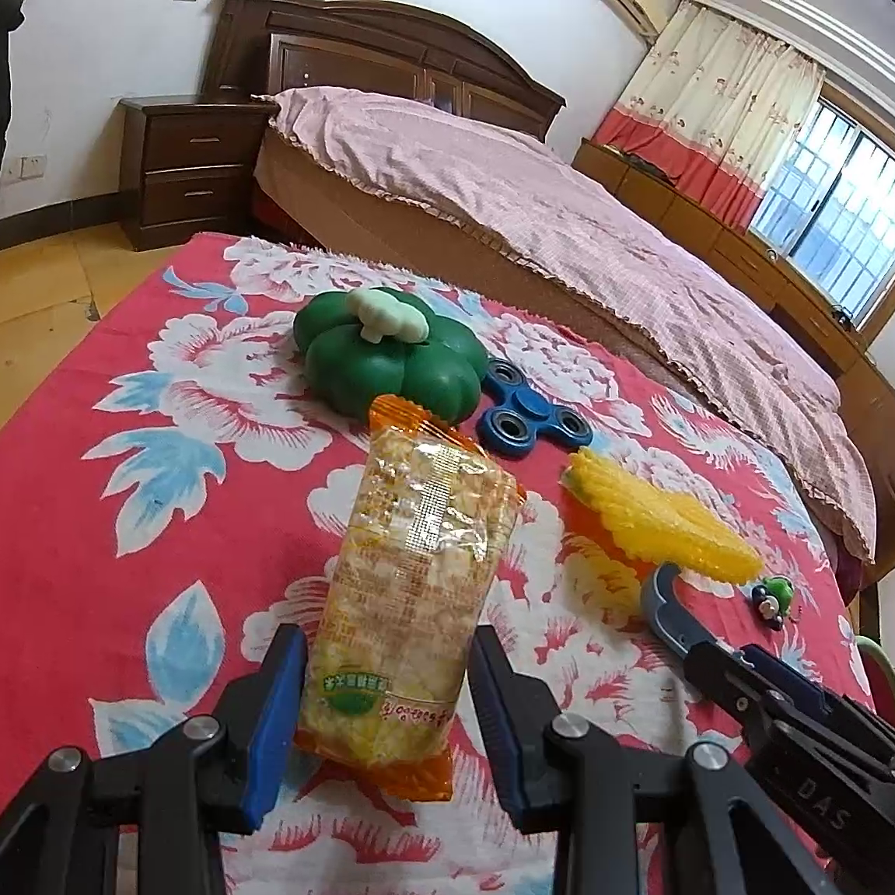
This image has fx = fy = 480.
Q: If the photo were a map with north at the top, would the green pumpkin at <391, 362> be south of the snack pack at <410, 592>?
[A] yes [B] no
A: [B]
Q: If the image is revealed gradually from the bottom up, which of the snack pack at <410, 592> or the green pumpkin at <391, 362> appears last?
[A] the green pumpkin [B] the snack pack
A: [A]
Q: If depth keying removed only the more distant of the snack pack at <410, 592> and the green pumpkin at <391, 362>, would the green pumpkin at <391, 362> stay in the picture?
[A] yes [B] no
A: [B]
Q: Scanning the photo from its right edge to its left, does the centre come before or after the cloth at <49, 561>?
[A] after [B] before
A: [B]
